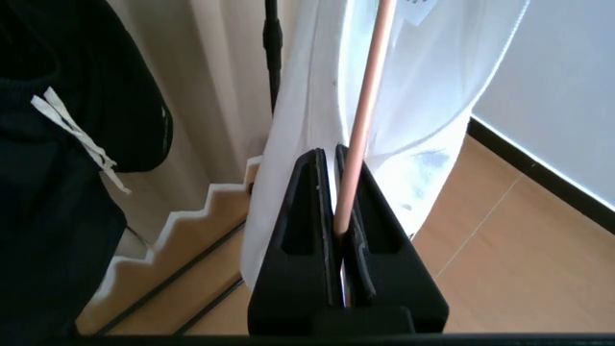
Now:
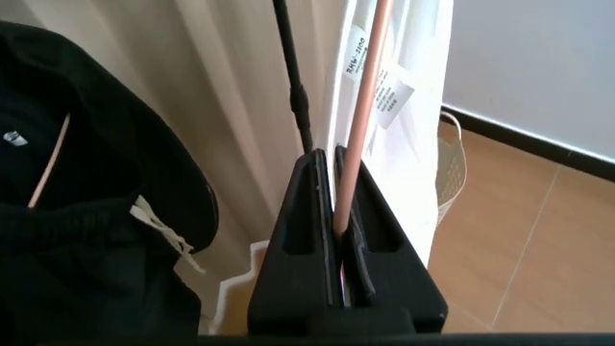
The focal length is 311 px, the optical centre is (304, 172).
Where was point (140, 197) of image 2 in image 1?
[50, 90]
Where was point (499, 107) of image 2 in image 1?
[484, 103]
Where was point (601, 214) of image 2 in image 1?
[541, 226]
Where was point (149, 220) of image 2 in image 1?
[59, 119]
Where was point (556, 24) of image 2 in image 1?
[561, 30]
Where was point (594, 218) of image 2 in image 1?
[535, 228]
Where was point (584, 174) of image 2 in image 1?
[541, 187]
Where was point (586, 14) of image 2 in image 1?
[591, 27]
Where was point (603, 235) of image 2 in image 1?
[537, 245]
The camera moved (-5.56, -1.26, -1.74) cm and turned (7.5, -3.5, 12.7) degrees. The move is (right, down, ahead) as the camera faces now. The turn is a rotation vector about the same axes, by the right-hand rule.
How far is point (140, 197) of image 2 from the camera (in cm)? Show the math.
Same point in image 1: (50, 90)
Lens distortion: small
With the camera's turn undone = (50, 90) rotated by (-7.5, 3.5, -12.7) degrees = (77, 187)
Parallax in x = 77 − 140 = -63 px
Pixels from centre = 77 − 304 = -227 px
Depth = (focal length × move right − pixels from centre × move ahead) / parallax = (311 × (-5.56) − (-227) × (-1.74)) / (-63) = (-1729.16 − 394.98) / (-63) = -2124.14 / (-63) = 33.7 cm
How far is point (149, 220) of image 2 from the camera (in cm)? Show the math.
Same point in image 1: (59, 119)
Lens distortion: small
With the camera's turn undone = (59, 119) rotated by (-7.5, 3.5, -12.7) degrees = (88, 212)
Parallax in x = 88 − 149 = -61 px
Pixels from centre = 88 − 304 = -216 px
Depth = (focal length × move right − pixels from centre × move ahead) / parallax = (311 × (-5.56) − (-216) × (-1.74)) / (-61) = (-1729.16 − 375.84) / (-61) = -2105 / (-61) = 34.5 cm
